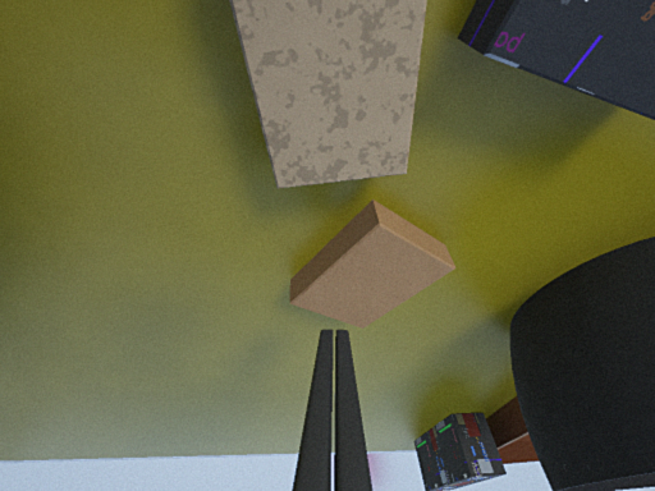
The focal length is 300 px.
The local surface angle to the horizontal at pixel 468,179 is 0°.
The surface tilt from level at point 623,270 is 69°.
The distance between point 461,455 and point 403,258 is 354 mm.
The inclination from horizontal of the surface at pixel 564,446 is 86°.
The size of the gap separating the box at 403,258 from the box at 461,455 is 295 mm.
